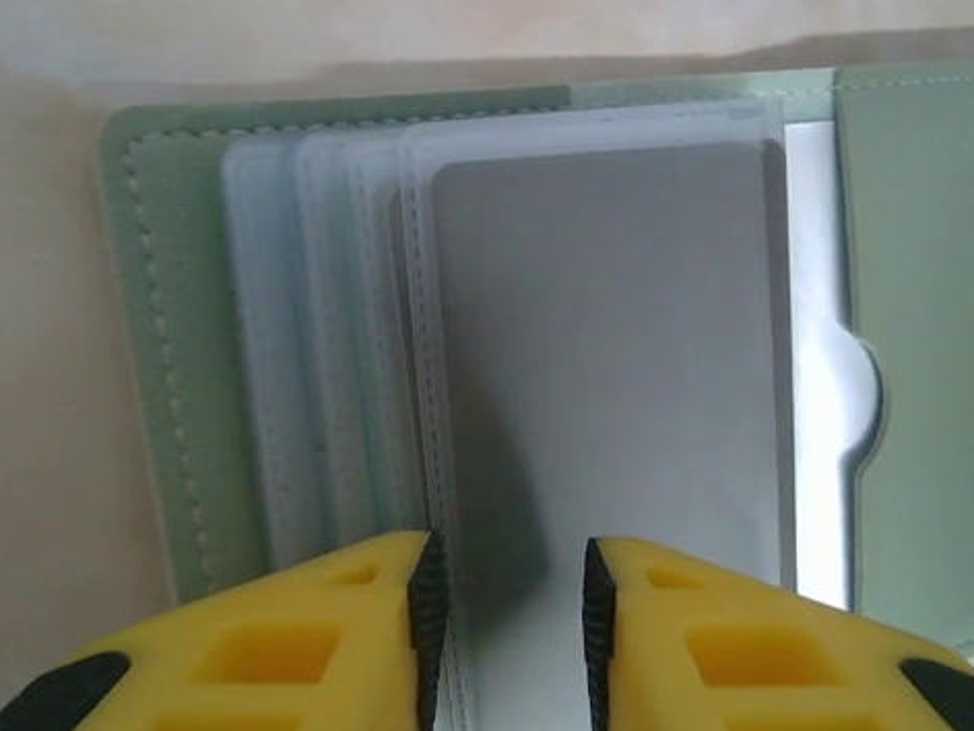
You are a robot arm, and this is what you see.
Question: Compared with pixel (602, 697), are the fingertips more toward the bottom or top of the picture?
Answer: top

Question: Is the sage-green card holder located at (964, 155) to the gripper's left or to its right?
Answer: right

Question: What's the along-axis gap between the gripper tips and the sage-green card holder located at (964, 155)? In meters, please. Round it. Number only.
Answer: 0.06

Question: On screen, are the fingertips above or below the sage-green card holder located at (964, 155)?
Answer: below

